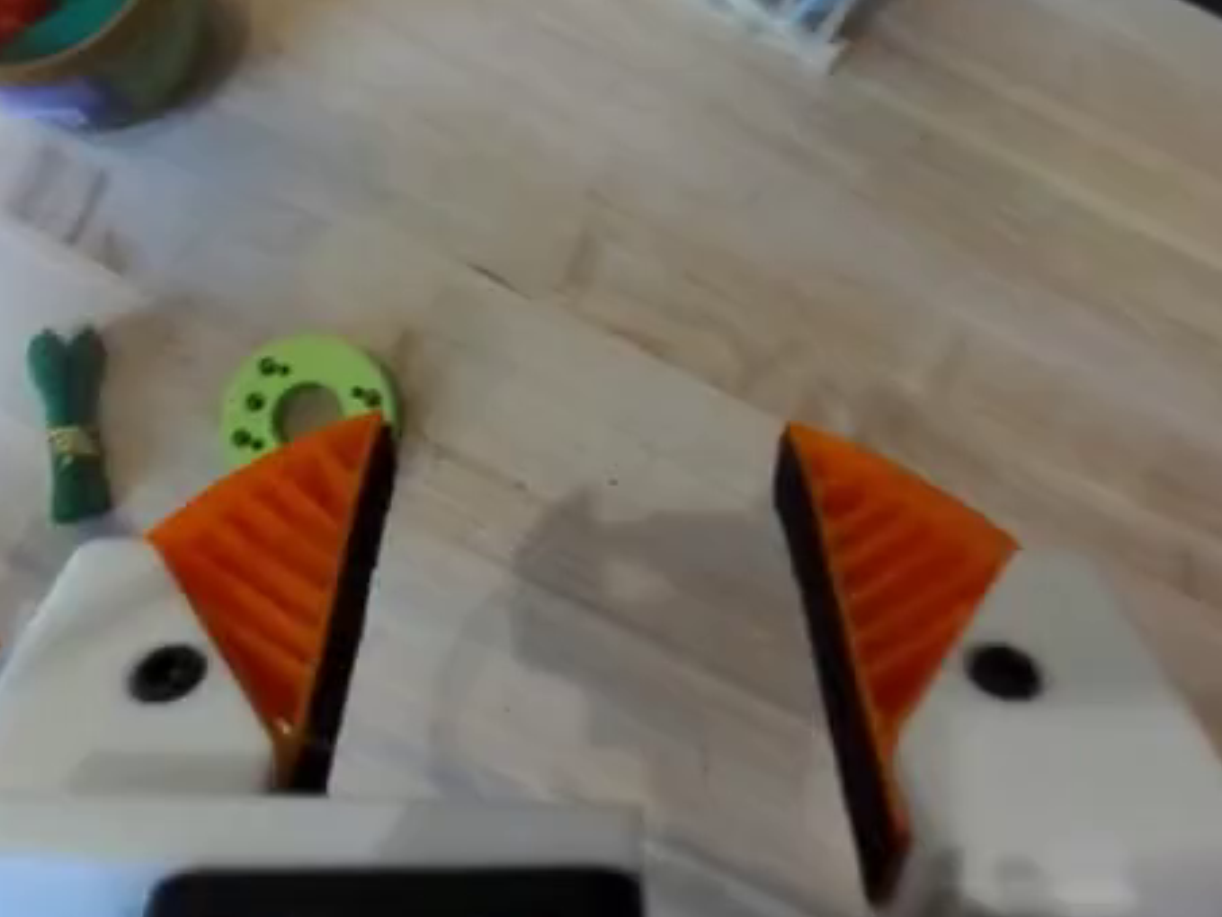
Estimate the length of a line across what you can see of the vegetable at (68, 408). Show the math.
Real size ≈ 9.7 cm
Edges: (66, 336), (73, 522)
Apparent size = √((73 - 66)² + (522 - 336)²) = 186 px
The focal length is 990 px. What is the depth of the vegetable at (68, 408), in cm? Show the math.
Distance = focal length × real size / apparent size = 990 × 9.7 / 186 = 51.6 cm
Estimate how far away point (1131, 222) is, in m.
0.540
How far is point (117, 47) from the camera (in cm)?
45.6
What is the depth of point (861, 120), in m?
0.545
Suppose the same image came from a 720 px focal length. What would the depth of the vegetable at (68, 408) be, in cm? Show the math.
Distance = focal length × real size / apparent size = 720 × 9.7 / 186 = 37.5 cm
